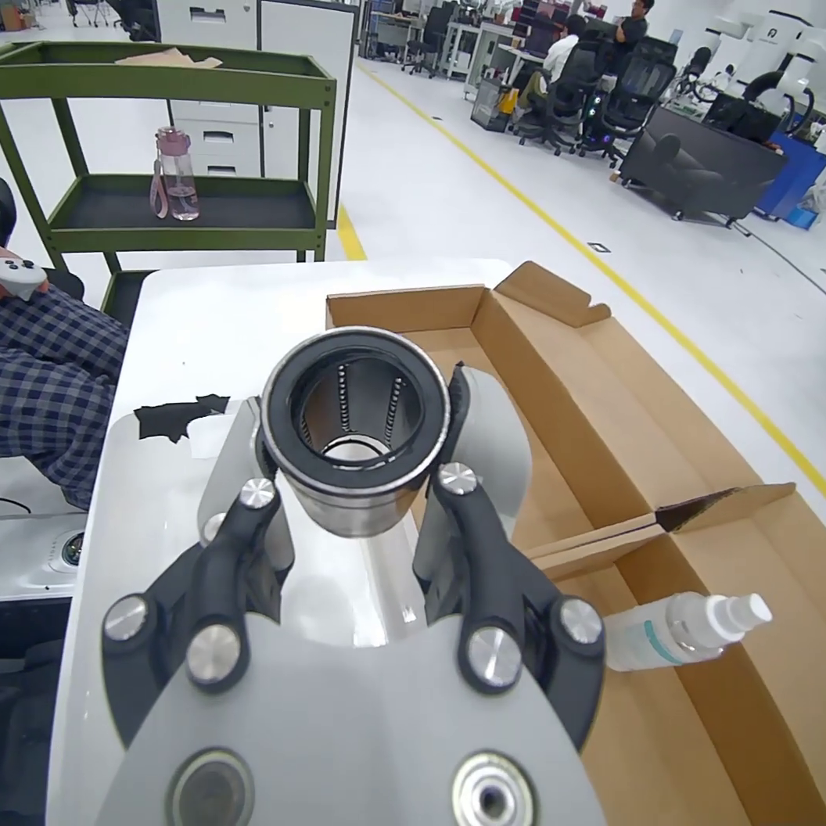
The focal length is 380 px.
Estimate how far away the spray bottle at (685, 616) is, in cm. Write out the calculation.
Actual size ≈ 4.0 cm
Edge pixels: (681, 593), (693, 661)
Size in the image = √((693 - 681)² + (661 - 593)²) = 69 px
Depth = focal length × actual size / size in the image = 380 × 4.0 / 69 = 22.0 cm
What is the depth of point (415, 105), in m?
4.146
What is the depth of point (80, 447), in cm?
46.8
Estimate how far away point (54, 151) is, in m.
2.255
